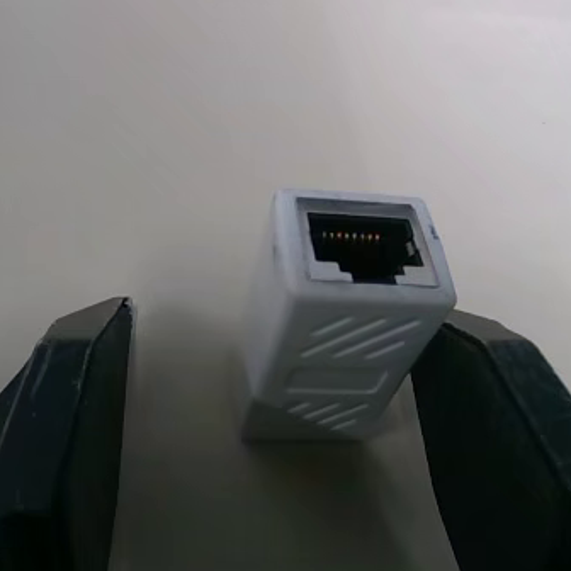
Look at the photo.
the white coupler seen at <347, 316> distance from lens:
0.08 metres.
